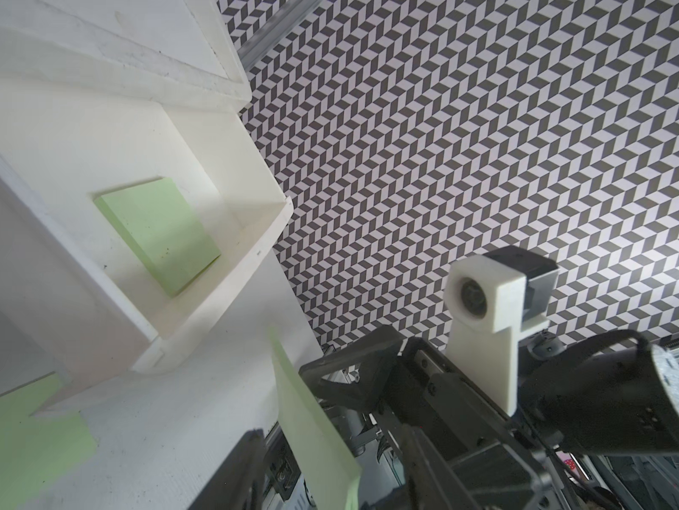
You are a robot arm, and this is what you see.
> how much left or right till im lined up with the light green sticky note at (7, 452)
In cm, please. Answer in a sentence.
Taken left-right from the claw, the light green sticky note at (7, 452) is located 25.1 centimeters left.
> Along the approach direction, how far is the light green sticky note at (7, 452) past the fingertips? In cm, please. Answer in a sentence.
The light green sticky note at (7, 452) lies ahead of the gripper tips, along the gripper axis, by 8.0 centimeters.
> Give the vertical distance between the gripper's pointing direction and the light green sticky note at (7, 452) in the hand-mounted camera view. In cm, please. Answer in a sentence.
In the end effector frame, the vertical misalignment between the approach axis and the light green sticky note at (7, 452) is 13.5 centimeters down.
